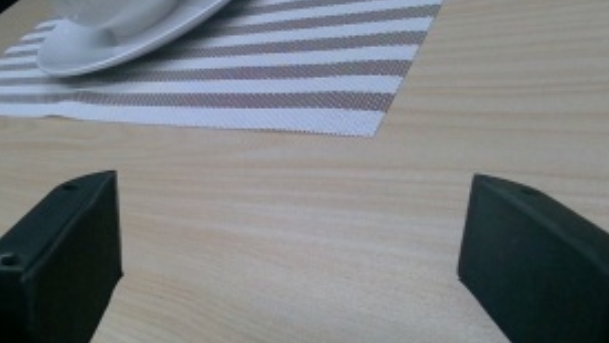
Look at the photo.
Input: how much farther is the spot at (x=450, y=32) compared to the spot at (x=488, y=136)
[inches] Tell me briefly.
Output: Estimated 2.0 in.
Input: how much farther is the spot at (x=32, y=5) compared to the spot at (x=180, y=14)
[inches] Tell me briefly.
Output: Estimated 9.5 in.
Input: how much farther is the spot at (x=559, y=18) compared to the spot at (x=435, y=268)
[inches] Tell me briefly.
Output: Estimated 2.4 in.
Input: depth from camera for the spot at (x=413, y=158)
[inches] Answer in a sentence.
Output: Its depth is about 6.8 in.
